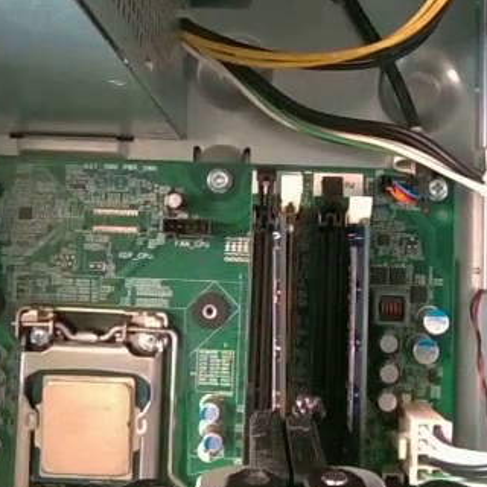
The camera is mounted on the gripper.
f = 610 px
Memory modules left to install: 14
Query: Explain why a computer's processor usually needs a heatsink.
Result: A heatsink draws heat away from the processor so that it doesn't overheat.
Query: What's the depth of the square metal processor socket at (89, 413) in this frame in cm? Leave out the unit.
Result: 19.2
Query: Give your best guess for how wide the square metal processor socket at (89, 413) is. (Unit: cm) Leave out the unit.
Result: 3.0
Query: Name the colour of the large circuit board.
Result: Green
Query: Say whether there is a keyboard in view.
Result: No, there isn't.
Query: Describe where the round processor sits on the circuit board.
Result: The processor is square rather than round, and it sits in a metal frame at the lower left.
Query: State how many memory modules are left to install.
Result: 14 memory modules
